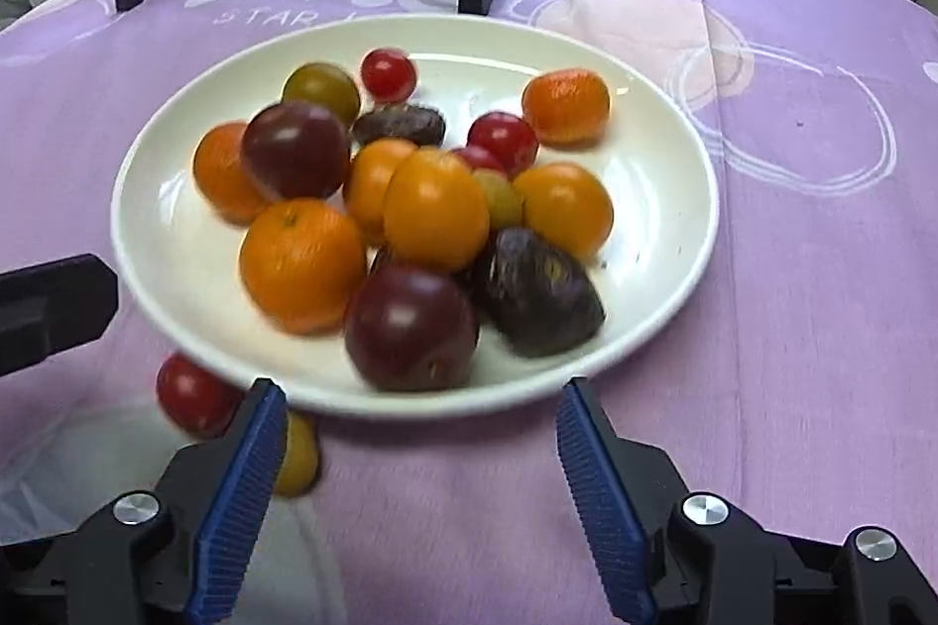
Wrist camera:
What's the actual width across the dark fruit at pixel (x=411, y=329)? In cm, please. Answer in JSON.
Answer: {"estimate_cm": 3.7}
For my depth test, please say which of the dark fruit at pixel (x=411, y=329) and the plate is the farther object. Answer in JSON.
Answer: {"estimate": "plate"}
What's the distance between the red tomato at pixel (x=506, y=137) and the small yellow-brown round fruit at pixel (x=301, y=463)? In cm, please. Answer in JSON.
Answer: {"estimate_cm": 15.6}
